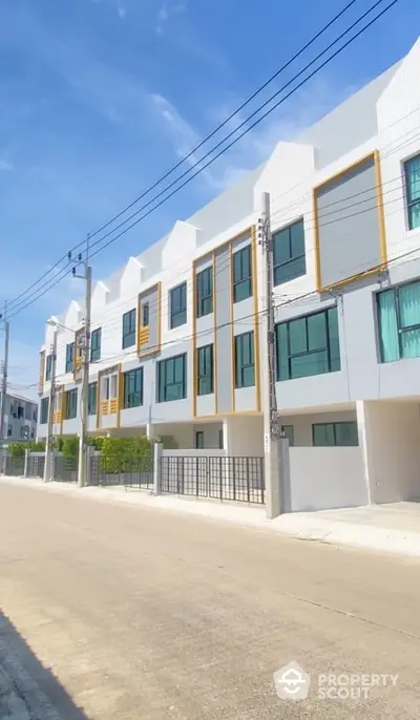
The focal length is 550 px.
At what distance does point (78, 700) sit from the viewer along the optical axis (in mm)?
3961

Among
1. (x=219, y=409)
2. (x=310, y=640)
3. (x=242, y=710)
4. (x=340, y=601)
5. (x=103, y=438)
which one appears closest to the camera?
(x=242, y=710)

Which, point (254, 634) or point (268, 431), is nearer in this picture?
point (254, 634)

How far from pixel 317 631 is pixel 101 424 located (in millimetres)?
31943

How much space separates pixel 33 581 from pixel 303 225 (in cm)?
1567

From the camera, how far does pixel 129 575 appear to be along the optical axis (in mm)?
7977

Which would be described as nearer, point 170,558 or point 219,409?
point 170,558

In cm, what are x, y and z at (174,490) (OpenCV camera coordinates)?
(-139, 517, 2191)

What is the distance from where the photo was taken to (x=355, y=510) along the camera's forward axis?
15.5 m

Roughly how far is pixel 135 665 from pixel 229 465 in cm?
1565

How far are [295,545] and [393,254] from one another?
372 inches

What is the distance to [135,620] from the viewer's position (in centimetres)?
579

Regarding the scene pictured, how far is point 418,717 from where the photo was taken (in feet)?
11.8

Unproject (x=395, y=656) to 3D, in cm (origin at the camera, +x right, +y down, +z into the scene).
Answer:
(157, 251, 468)

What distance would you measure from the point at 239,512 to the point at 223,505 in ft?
6.20

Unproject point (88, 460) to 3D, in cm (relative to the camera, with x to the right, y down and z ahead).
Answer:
(-619, 512, 2825)

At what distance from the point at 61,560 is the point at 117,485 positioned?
62.0 ft

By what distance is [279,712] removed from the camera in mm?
3705

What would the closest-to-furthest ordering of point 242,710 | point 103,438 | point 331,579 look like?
point 242,710
point 331,579
point 103,438

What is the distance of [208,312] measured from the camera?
26.0 meters

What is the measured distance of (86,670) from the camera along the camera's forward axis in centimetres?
450

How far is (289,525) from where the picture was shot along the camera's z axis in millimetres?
13219

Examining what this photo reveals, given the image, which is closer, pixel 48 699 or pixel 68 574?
pixel 48 699
